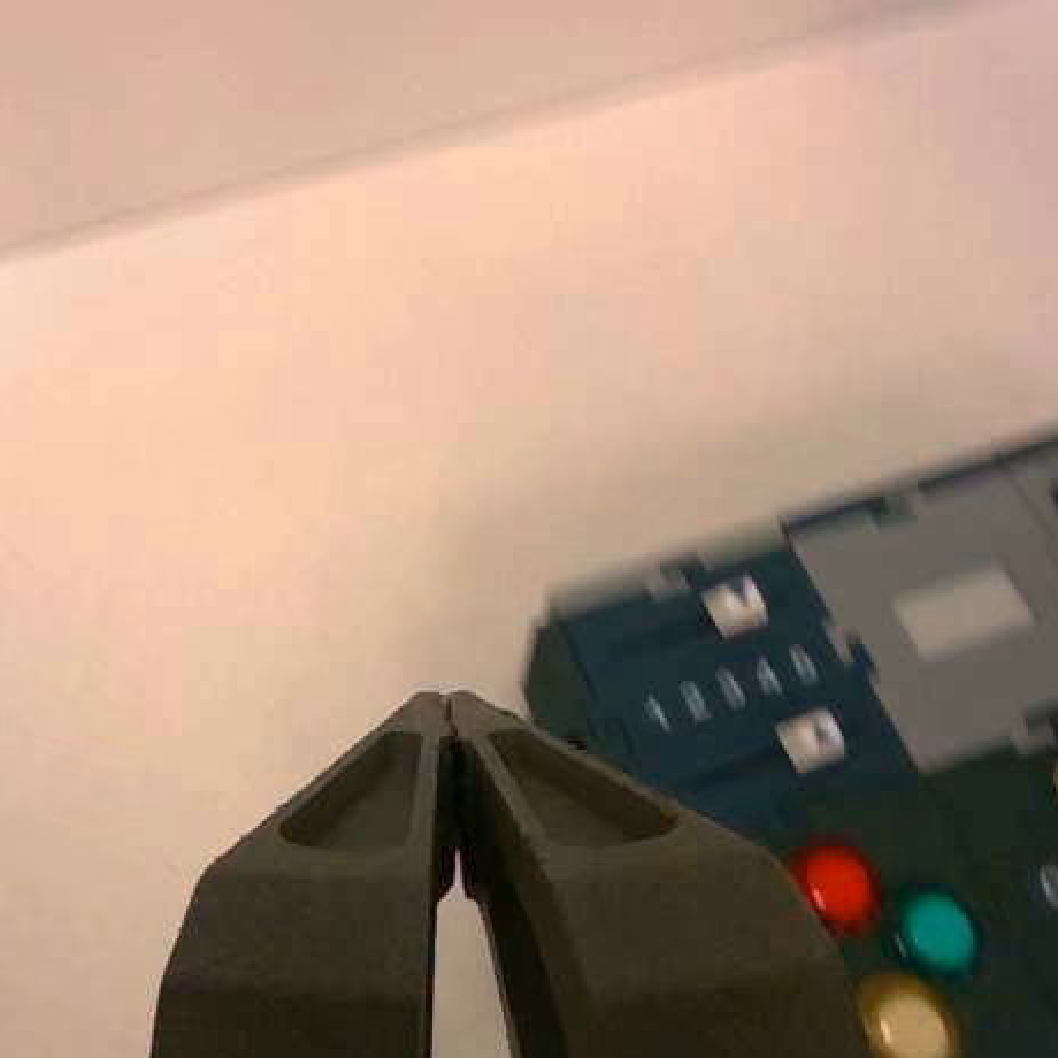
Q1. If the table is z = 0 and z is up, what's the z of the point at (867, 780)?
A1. 83 millimeters

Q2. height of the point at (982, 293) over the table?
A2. 0 millimeters

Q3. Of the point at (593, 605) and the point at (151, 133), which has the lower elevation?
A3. the point at (151, 133)

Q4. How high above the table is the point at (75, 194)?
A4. 23 millimeters

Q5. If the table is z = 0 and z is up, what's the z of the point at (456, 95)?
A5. 22 millimeters

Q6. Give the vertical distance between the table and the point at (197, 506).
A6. 0 millimeters

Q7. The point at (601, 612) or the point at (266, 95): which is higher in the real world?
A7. the point at (601, 612)

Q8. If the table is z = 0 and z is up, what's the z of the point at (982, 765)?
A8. 83 millimeters

